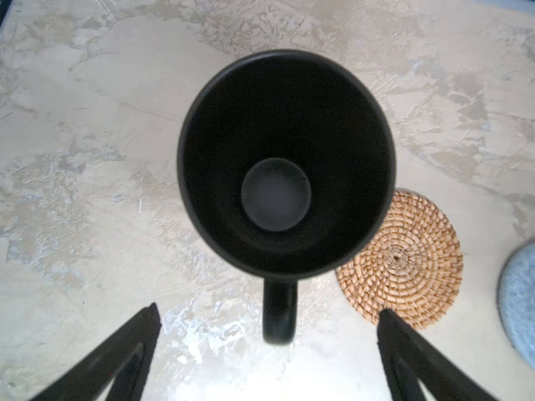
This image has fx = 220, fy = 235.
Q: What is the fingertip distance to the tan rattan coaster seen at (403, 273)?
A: Around 5.8 inches, I'd say.
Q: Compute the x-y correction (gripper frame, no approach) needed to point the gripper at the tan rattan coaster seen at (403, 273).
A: It's 4.5 inches to the right and 2.0 inches down in the gripper's frame.
